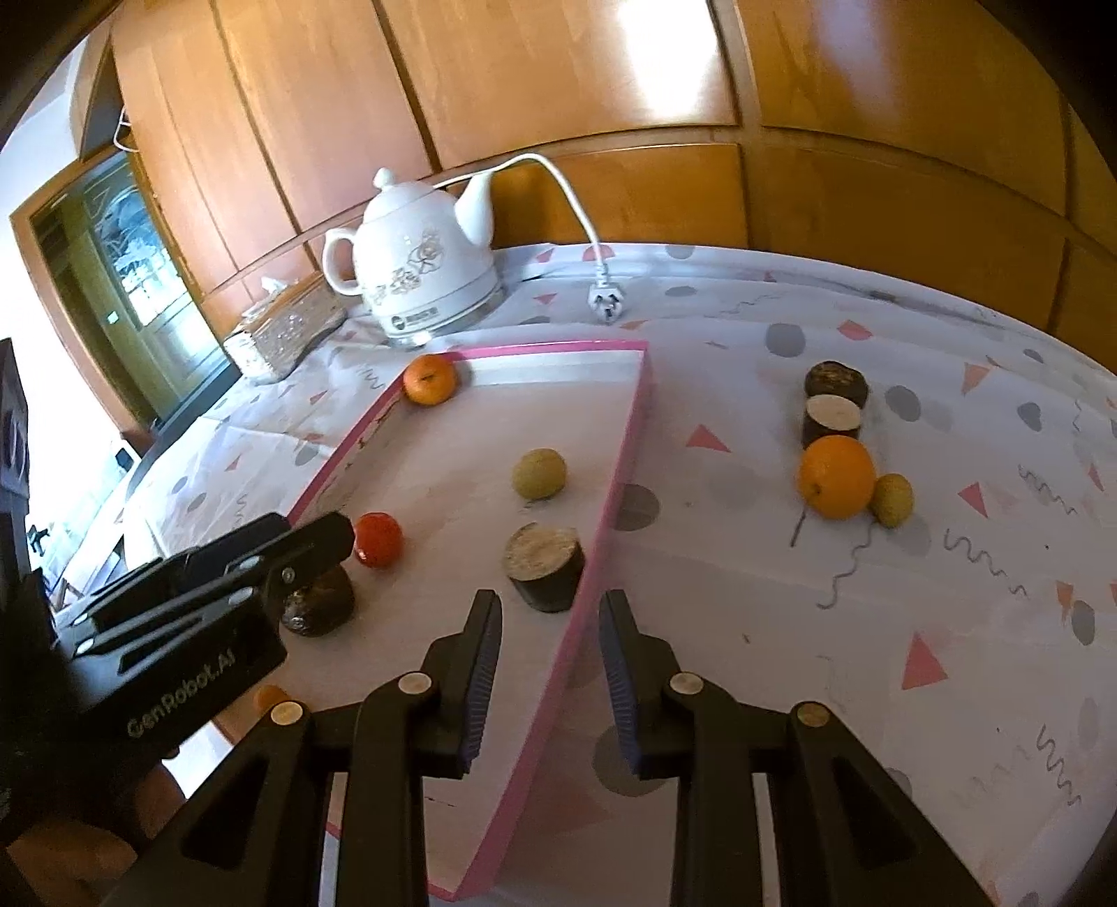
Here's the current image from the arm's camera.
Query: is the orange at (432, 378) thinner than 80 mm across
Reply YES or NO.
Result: YES
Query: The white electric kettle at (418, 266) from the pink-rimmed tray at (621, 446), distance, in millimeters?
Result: 306
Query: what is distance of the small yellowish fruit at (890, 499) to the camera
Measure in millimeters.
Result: 162
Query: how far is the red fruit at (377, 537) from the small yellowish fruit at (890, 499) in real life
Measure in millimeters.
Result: 265
